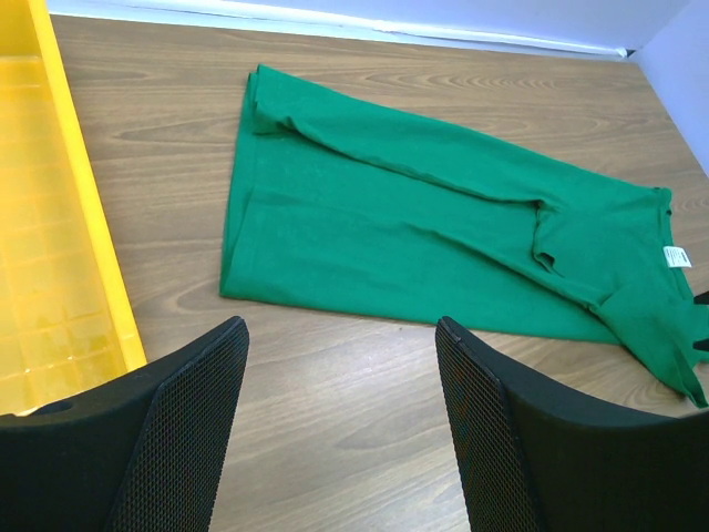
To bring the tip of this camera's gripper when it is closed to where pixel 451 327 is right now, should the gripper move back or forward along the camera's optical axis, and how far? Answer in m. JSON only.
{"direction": "back", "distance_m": 0.019}

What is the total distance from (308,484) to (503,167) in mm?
426

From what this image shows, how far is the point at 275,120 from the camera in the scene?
42.7 centimetres

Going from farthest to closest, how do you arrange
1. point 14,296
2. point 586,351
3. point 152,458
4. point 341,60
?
point 341,60, point 586,351, point 14,296, point 152,458

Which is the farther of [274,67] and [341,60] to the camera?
[341,60]

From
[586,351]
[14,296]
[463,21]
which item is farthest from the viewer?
[463,21]

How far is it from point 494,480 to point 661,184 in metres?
0.76

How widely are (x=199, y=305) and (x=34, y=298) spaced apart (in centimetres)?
11.5

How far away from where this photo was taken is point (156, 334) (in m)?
0.34

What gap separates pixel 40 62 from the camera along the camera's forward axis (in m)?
0.39

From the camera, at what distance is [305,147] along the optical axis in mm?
453

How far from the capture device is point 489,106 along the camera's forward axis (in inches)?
23.34

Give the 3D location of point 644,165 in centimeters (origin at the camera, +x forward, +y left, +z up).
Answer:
(67.4, -45.0, 16.7)

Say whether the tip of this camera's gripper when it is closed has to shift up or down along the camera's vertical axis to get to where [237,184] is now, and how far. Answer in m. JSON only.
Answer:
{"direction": "up", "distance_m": 0.099}

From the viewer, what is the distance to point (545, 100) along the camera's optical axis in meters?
0.65

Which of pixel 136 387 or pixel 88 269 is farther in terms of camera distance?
pixel 88 269

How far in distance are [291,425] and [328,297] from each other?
0.11m

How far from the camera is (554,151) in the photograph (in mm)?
606

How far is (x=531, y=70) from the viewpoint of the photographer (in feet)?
2.19

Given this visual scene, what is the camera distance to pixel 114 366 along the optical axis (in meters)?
0.32

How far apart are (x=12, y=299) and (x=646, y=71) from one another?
1.04 meters

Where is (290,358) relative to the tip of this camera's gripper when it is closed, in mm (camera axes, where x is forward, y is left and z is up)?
(216, 51, -56)

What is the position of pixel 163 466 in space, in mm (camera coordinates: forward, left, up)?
(85, 38, -38)

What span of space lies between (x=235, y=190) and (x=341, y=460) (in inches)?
10.09

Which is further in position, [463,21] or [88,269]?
[463,21]

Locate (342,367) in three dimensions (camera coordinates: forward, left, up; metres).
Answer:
(0.378, 0.013, -0.083)

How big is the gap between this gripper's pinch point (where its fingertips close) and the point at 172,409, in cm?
7.0
